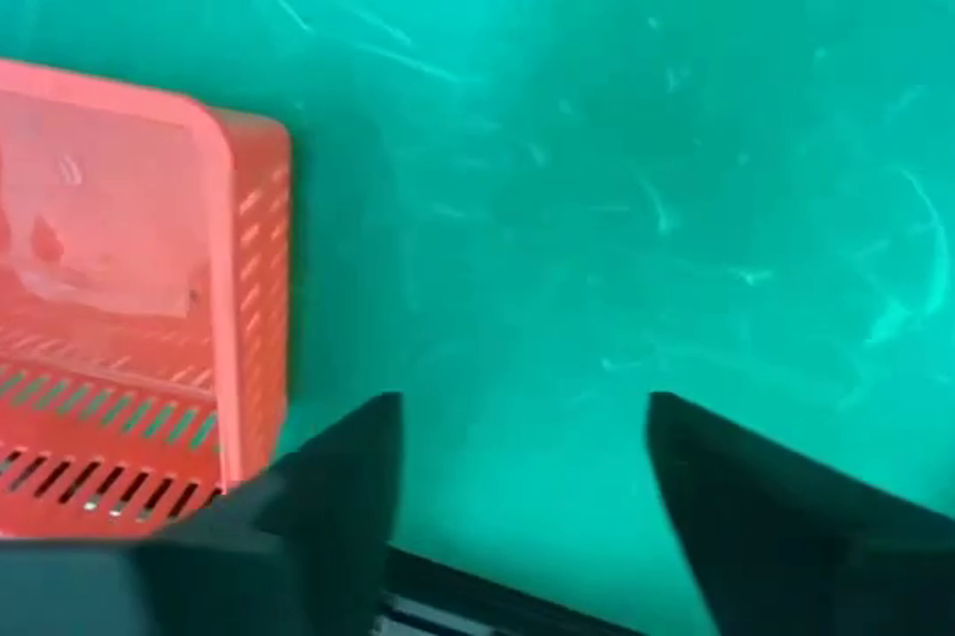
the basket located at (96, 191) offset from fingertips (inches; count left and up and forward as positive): (4.5, 1.4, 2.5)
